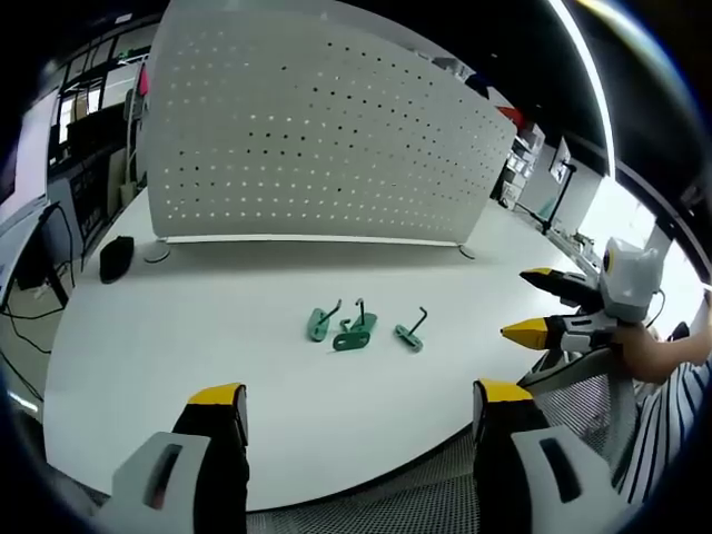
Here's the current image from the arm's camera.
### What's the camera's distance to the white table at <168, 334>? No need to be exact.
About 0.20m.

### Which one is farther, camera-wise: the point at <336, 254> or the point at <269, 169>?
The point at <336, 254>.

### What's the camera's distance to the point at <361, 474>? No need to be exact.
About 0.15m.

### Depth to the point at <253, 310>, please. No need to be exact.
About 0.27m.

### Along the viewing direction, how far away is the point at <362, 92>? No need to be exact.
About 0.27m.

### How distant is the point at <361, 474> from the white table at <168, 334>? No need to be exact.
About 0.25m.

